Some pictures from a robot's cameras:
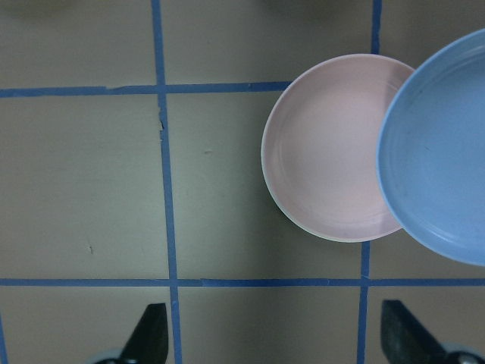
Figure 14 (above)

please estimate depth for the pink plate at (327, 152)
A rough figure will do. 16 inches
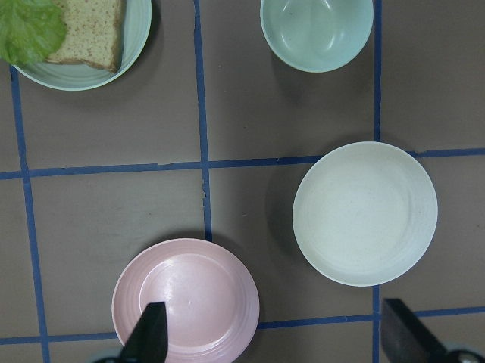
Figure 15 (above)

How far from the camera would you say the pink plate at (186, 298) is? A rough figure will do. 20 inches
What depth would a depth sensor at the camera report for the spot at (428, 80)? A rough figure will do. 19 inches
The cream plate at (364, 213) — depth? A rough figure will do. 20 inches
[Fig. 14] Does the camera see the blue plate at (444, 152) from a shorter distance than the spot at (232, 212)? yep
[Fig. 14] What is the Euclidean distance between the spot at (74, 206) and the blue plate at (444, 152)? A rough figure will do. 17 inches
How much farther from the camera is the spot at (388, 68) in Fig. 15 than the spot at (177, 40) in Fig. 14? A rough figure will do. 3 inches
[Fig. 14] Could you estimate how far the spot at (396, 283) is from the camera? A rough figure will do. 18 inches
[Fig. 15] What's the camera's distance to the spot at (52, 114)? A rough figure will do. 19 inches
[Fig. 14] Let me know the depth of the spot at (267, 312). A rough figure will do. 18 inches
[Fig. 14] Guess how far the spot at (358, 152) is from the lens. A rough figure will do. 16 inches
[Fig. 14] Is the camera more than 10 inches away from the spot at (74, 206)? yep
